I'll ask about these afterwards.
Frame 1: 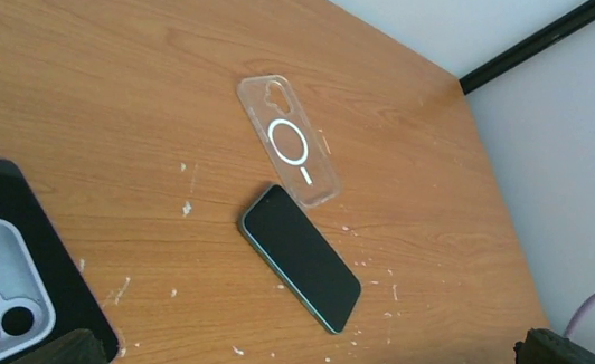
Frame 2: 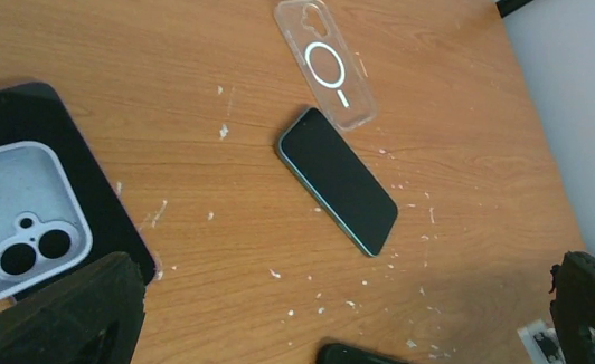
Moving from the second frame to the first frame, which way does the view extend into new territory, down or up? up
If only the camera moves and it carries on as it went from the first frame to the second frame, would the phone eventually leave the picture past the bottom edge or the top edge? the top edge
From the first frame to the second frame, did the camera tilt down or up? down
